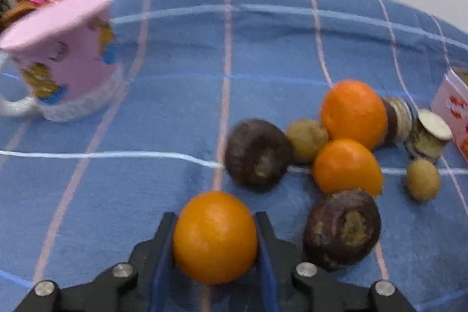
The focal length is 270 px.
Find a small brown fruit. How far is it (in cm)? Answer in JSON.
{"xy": [422, 178], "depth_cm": 12.4}
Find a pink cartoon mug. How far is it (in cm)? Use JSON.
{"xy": [61, 47], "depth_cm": 14.8}
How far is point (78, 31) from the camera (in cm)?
14.9
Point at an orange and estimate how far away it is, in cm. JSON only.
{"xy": [215, 239], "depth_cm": 9.4}
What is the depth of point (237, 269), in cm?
9.5
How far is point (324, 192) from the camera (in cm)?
13.2
